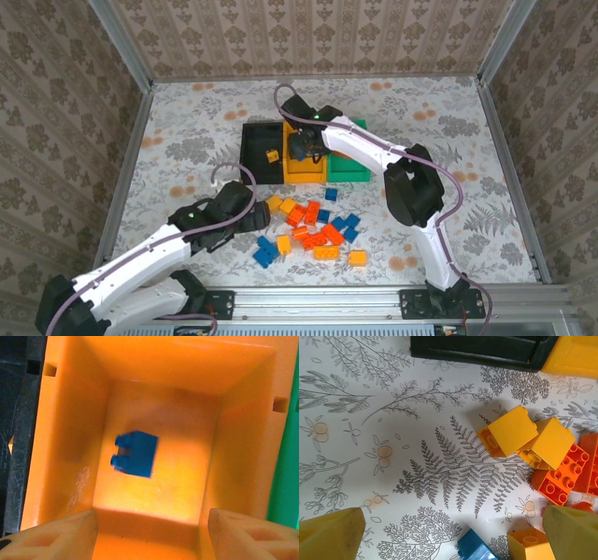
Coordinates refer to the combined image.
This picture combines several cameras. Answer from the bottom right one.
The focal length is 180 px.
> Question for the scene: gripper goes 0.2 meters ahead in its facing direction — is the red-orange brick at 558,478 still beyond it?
no
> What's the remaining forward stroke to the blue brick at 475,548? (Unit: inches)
~1.1 inches
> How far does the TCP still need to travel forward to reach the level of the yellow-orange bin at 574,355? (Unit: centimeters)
~11.2 centimeters
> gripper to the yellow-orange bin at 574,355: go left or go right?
right
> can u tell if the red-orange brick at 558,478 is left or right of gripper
right
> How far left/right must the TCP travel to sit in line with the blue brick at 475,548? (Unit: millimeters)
right by 19 millimeters
